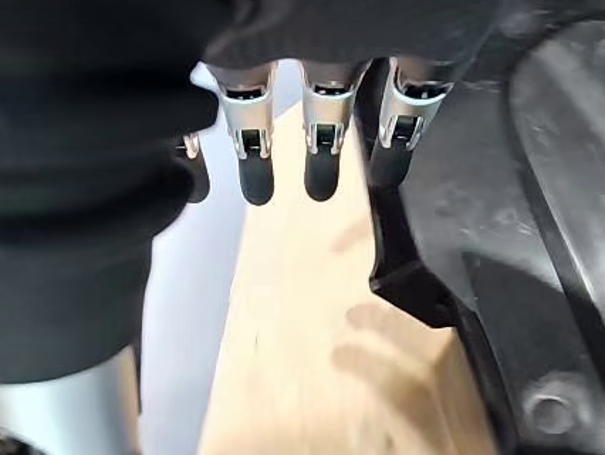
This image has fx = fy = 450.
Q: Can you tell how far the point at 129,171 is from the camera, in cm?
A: approx. 5.7 cm
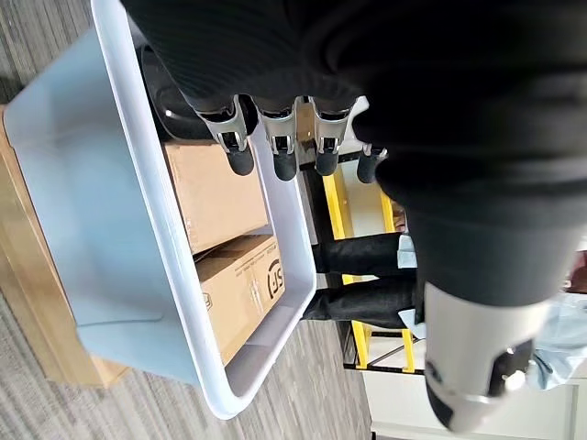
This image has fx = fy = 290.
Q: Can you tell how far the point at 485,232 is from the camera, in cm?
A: approx. 5.2 cm
